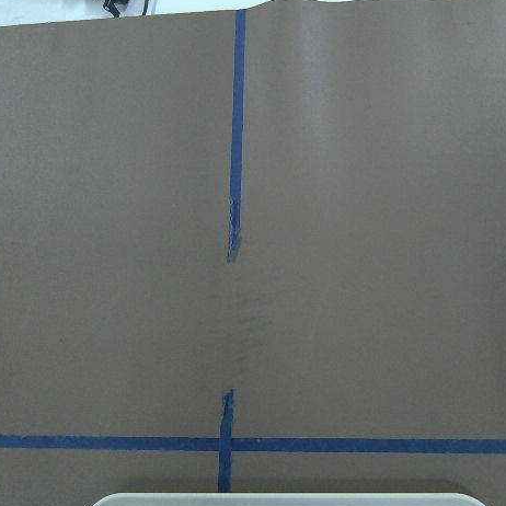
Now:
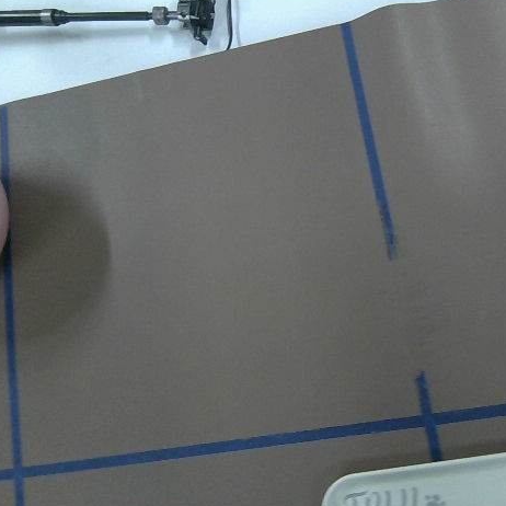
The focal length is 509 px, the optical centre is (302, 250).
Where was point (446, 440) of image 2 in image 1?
[238, 470]
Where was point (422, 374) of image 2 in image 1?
[231, 392]
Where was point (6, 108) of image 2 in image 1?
out of view
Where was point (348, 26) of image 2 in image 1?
[244, 13]
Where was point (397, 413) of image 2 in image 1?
[193, 431]
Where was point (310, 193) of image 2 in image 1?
[160, 176]
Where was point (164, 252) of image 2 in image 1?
out of view
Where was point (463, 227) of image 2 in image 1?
[310, 238]
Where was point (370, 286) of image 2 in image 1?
[198, 286]
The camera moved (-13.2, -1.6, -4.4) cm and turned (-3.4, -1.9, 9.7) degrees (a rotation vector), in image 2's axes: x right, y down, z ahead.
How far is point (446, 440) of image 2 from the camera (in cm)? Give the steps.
In image 1: (238, 470)
Lens distortion: small
With the camera's turn undone = (238, 470) rotated by (3.4, 1.9, -9.7) degrees = (291, 441)
Disparity in x = 291 − 446 = -155 px
Pixels from centre = 291 − 302 = -11 px
Depth = (focal length × move right − pixels from centre × move ahead) / disparity = (509 × (-13.2) − (-11) × (-4.4)) / (-155) = (-6718.8 − 48.4) / (-155) = -6767.2 / (-155) = 43.7 cm
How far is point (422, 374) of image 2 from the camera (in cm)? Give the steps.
In image 1: (231, 392)
Lens distortion: small
With the camera's turn undone = (231, 392) rotated by (3.4, 1.9, -9.7) degrees = (271, 368)
Disparity in x = 271 − 422 = -151 px
Pixels from centre = 271 − 302 = -31 px
Depth = (focal length × move right − pixels from centre × move ahead) / disparity = (509 × (-13.2) − (-31) × (-4.4)) / (-151) = (-6718.8 − 136.4) / (-151) = -6855.2 / (-151) = 45.4 cm
